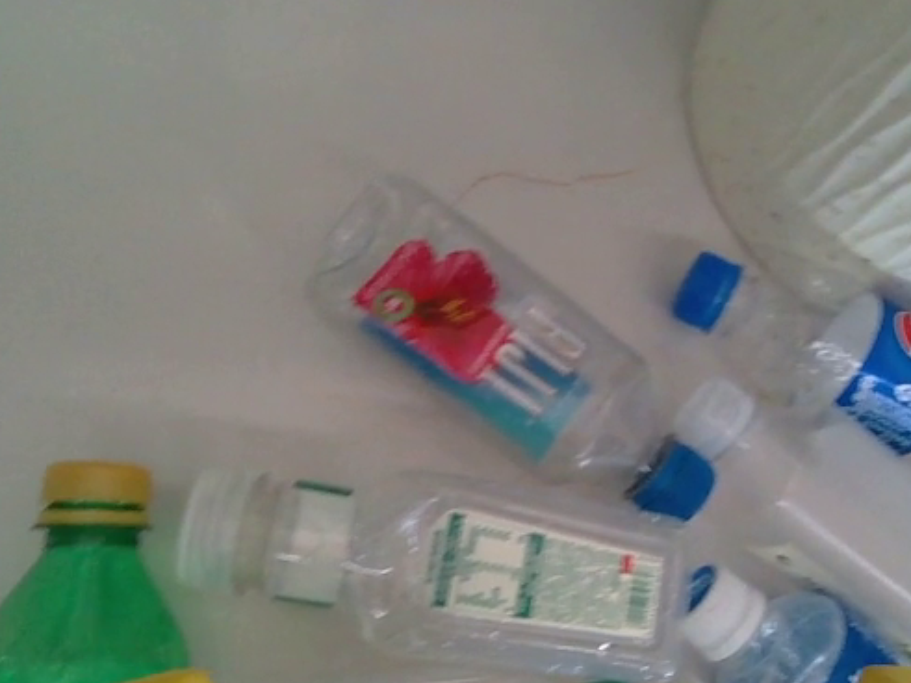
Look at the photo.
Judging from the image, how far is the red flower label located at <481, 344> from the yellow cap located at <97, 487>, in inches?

Roughly 5.0 in

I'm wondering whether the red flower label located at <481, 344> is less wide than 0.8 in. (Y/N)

N

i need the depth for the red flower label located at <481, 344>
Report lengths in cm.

Roughly 24.4 cm

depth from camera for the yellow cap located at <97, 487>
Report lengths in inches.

Roughly 8.6 in

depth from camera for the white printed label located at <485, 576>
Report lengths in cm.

Roughly 22.3 cm

